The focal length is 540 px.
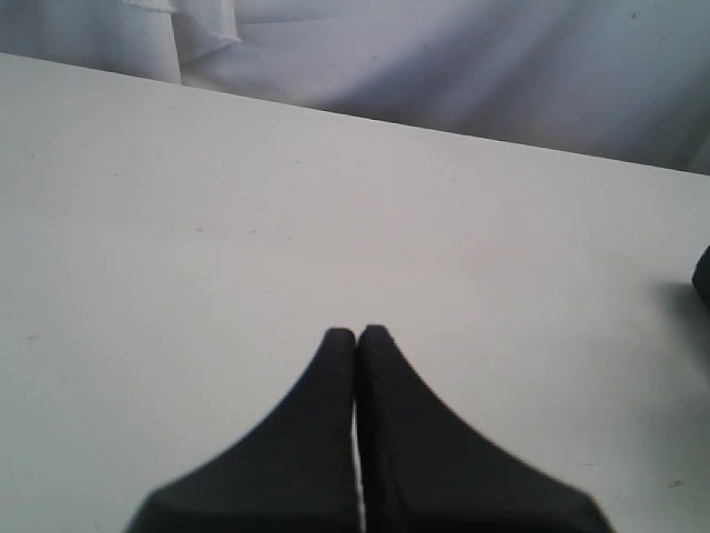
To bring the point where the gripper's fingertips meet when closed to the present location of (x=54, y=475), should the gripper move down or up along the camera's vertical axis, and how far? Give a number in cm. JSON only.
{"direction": "down", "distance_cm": 8.3}

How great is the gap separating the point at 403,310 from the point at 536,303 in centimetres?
10.9

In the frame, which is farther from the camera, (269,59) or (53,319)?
(269,59)

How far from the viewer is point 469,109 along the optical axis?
0.856 m

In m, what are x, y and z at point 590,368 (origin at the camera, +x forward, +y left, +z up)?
(0.375, -0.162, -0.086)

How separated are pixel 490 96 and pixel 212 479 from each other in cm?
85.2

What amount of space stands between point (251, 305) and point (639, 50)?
0.706m

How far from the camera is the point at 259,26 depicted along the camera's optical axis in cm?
81.8

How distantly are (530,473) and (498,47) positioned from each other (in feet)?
2.693

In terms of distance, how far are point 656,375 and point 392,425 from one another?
0.368 metres

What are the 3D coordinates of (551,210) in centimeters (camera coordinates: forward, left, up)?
(55.3, -20.0, 3.2)

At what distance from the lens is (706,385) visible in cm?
37.6

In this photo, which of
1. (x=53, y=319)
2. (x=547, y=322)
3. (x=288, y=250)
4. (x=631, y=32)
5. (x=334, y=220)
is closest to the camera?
(x=53, y=319)

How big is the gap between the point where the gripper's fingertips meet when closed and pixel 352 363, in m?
0.024

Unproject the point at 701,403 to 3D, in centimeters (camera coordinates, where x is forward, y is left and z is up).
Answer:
(36.1, -22.8, -10.6)

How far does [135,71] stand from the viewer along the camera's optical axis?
2.676ft

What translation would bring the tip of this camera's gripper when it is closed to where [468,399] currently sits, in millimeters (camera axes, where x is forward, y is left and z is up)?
(220, -70, -65)

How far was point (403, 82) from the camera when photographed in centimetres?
83.2

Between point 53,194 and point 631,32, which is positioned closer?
point 53,194

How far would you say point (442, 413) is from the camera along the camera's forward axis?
81 mm

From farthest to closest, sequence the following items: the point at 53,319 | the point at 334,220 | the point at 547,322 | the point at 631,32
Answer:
1. the point at 631,32
2. the point at 334,220
3. the point at 547,322
4. the point at 53,319

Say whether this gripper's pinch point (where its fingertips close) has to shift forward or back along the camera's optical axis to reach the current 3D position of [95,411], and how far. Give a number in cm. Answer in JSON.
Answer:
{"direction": "forward", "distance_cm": 18.2}

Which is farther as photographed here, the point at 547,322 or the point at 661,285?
the point at 661,285

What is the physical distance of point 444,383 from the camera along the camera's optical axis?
0.347 metres

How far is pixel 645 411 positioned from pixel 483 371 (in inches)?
4.04

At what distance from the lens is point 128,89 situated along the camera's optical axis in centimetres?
67.1

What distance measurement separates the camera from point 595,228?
0.534m
